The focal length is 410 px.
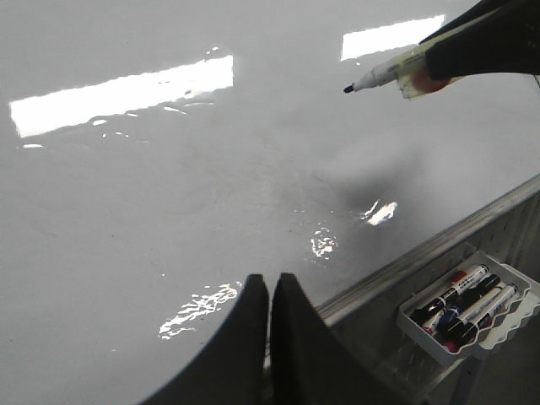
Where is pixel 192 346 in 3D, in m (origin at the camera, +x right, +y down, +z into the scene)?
(-0.055, 0.114, 0.297)

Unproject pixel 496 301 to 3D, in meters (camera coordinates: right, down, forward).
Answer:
(0.300, 0.154, 0.558)

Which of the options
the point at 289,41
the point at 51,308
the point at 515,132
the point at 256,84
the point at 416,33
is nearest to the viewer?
the point at 51,308

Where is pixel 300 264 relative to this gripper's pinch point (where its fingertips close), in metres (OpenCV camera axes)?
(0.026, 0.034, 0.239)

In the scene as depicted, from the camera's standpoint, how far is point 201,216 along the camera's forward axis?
32.6 cm

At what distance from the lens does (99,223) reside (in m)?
0.29

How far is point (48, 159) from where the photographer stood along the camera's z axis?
0.947ft

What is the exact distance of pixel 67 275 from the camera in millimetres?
275

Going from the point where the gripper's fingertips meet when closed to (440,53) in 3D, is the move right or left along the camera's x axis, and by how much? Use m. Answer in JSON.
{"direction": "right", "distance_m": 0.117}

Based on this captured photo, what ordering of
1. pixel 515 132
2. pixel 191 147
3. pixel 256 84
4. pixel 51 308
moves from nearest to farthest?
pixel 51 308, pixel 191 147, pixel 256 84, pixel 515 132

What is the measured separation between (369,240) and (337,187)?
59 mm

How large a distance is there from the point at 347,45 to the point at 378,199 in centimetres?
17.3

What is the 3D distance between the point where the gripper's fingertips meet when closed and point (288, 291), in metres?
0.02

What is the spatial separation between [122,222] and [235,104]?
0.14m

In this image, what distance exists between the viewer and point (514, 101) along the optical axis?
0.58 m

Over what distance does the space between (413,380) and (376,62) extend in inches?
20.03

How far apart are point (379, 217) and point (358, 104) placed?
12.2cm

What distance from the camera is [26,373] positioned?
0.25 m

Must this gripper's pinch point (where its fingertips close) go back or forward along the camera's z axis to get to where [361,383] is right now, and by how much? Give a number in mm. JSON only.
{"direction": "back", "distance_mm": 50}

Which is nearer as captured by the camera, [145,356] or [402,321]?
[145,356]

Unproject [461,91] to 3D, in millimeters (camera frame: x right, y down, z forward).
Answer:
(240, -118, 528)

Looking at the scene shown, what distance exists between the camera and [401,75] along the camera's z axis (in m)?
0.30

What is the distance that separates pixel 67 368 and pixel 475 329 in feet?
1.51

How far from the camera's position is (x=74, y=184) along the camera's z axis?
11.49 inches

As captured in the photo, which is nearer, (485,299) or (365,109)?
(365,109)

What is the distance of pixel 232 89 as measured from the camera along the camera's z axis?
1.225 feet

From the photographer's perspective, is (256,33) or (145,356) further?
(256,33)
